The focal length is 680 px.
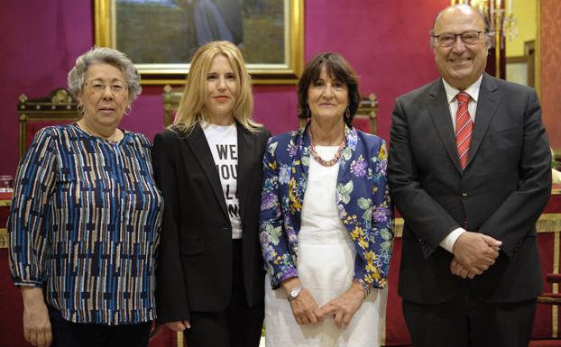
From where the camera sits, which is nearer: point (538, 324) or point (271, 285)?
point (271, 285)

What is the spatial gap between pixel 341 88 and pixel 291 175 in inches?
13.9

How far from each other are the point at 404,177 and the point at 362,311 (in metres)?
0.48

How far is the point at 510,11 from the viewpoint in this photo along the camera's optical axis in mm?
5652

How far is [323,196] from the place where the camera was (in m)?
2.32

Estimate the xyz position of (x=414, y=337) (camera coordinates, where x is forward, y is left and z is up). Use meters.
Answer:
(2.33, -0.46, -0.57)

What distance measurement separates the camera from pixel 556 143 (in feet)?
22.3

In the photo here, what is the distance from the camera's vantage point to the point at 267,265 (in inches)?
91.7

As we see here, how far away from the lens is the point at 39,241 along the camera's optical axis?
2094 mm

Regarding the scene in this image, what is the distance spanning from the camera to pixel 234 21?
6.11 meters

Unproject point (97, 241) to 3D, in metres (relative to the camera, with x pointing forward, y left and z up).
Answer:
(2.11, 0.57, -0.21)

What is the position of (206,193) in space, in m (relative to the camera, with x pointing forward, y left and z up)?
(2.33, 0.26, -0.07)

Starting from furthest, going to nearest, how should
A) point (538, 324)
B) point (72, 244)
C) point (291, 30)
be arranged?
point (291, 30)
point (538, 324)
point (72, 244)

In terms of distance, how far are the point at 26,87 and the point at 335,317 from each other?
458 centimetres

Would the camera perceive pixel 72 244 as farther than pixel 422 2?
No

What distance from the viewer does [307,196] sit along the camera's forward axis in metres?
2.33

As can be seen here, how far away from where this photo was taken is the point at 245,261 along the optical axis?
92.7 inches

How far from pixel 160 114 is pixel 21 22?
145 centimetres

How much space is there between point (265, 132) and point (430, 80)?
14.0 ft

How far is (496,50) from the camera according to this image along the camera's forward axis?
21.5 ft

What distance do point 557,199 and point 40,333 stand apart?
2.73m

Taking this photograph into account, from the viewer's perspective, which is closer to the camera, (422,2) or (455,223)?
(455,223)

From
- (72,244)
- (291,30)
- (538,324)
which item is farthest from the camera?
(291,30)
